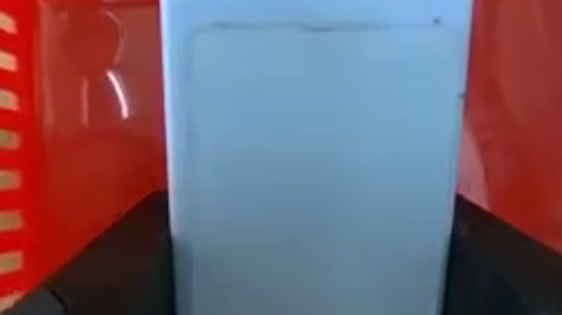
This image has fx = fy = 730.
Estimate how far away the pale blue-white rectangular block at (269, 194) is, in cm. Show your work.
Physical size ≈ 3.3 cm
Edge pixels: (169, 194), (455, 194)
Size in pixels = 455 − 169 = 286 px
Distance = focal length × physical size ÷ size in pixels = 730 × 3.3 ÷ 286 = 8.4 cm
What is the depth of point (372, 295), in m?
0.087
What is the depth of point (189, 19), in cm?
7.7
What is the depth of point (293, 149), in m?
0.081
